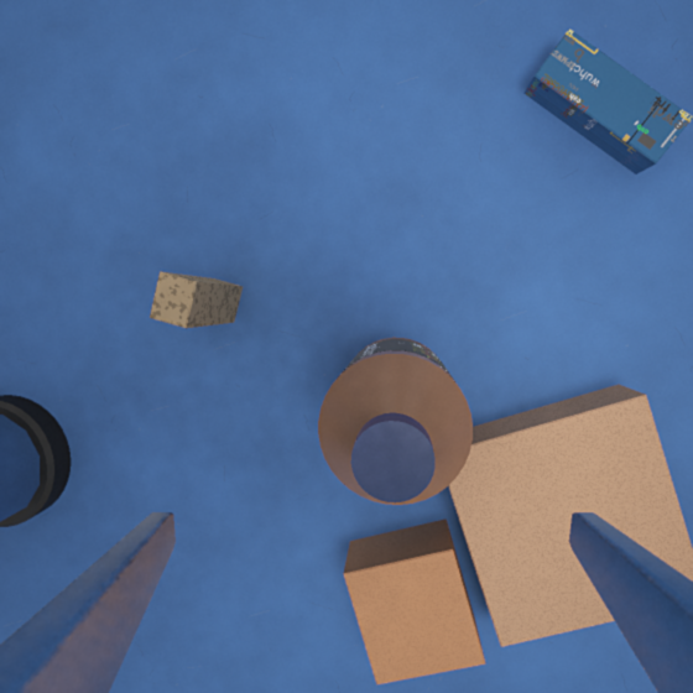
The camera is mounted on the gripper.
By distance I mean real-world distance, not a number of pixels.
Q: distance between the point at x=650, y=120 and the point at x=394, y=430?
23.1 cm
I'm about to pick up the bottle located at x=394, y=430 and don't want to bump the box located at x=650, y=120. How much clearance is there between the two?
15.5 cm
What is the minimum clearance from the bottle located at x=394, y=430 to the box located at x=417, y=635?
5.6 cm
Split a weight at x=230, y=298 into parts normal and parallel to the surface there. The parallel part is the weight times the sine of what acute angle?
90 degrees
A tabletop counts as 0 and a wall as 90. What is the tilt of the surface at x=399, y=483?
0 degrees
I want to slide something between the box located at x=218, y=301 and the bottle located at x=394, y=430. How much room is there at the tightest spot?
8.1 cm
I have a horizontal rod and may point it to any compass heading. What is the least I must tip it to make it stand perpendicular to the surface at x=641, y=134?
90 degrees
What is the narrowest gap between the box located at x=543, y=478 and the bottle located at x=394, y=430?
0.5 cm
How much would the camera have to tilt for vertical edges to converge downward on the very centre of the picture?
8 degrees
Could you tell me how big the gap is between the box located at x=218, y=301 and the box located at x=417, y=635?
16.6 cm
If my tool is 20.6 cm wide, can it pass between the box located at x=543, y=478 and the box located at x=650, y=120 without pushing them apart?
no
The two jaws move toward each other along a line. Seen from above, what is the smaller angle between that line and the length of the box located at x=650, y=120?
36 degrees
